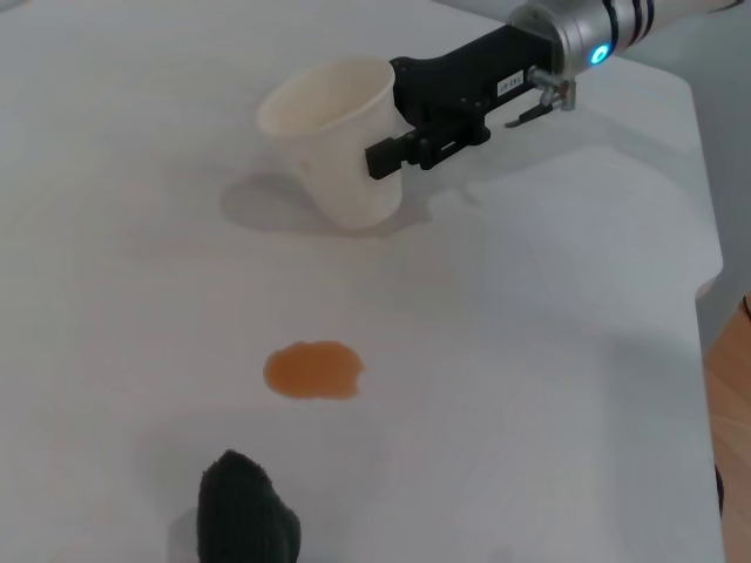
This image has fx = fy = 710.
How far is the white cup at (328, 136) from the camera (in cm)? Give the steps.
Real size ≈ 9.1 cm
Endpoints: (324, 66), (334, 222)
Apparent size = √((334 - 324)² + (222 - 66)²) = 156 px
Distance = focal length × real size / apparent size = 710 × 9.1 / 156 = 41.4 cm
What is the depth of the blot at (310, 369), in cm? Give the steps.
Real size ≈ 4.8 cm
Endpoints: (264, 368), (361, 371)
Apparent size = √((361 - 264)² + (371 - 368)²) = 97 px
Distance = focal length × real size / apparent size = 710 × 4.8 / 97 = 35.1 cm
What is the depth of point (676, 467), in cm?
34.9
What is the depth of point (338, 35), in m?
0.707
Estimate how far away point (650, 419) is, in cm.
37.2
